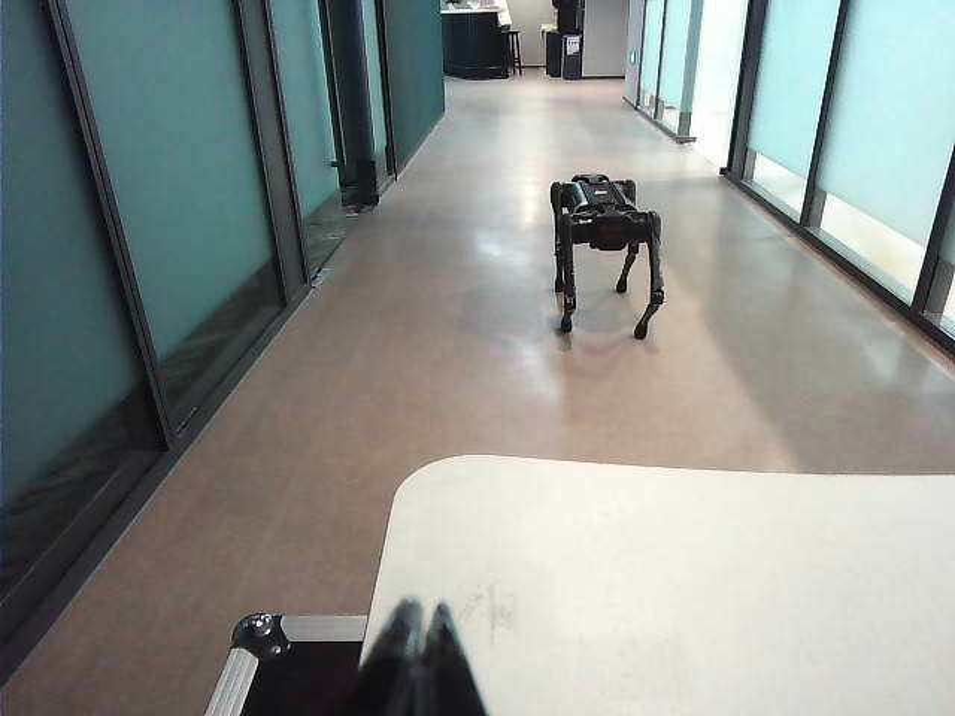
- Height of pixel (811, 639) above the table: 0.0 inches
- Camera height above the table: 9.4 inches
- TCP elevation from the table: 6.5 inches
